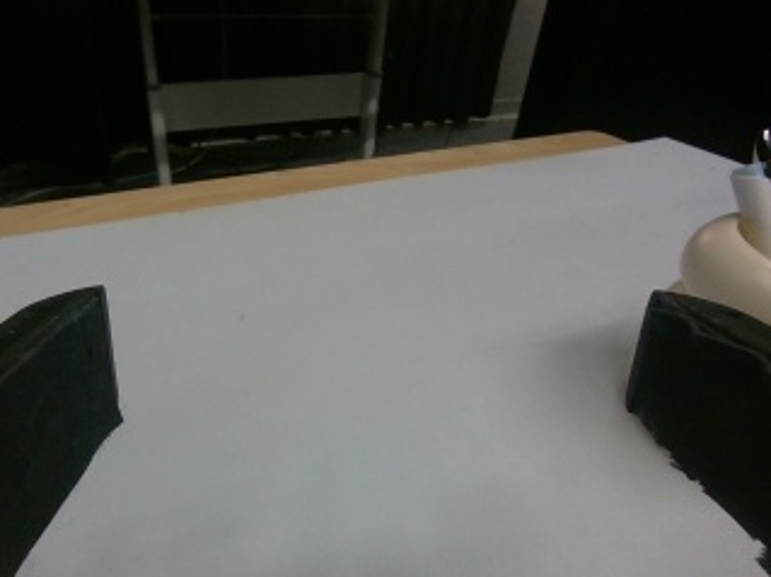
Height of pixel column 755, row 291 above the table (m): 0.090
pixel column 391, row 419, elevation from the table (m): 0.000
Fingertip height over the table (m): 0.125
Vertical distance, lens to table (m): 0.196
